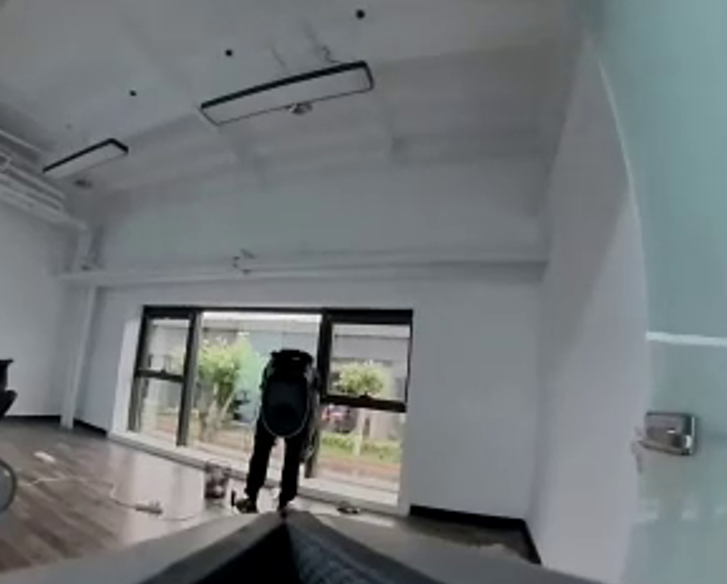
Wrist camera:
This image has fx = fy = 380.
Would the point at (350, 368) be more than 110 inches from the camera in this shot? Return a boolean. True
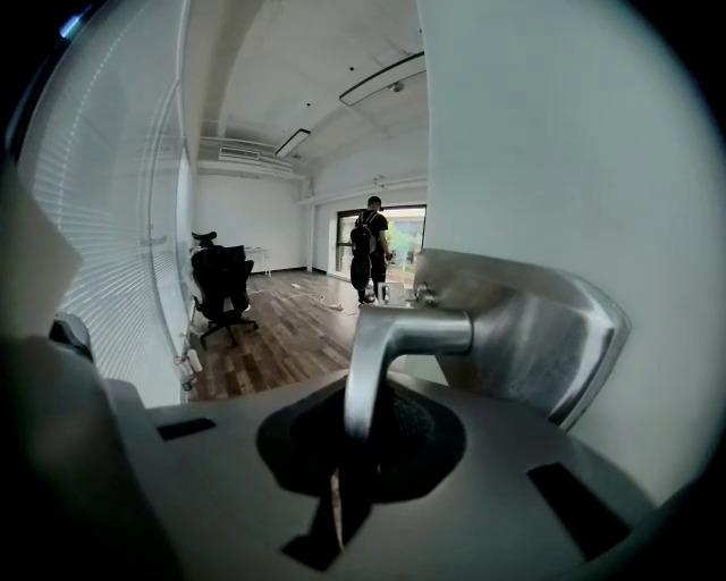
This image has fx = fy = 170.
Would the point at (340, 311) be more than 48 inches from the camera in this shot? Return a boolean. True
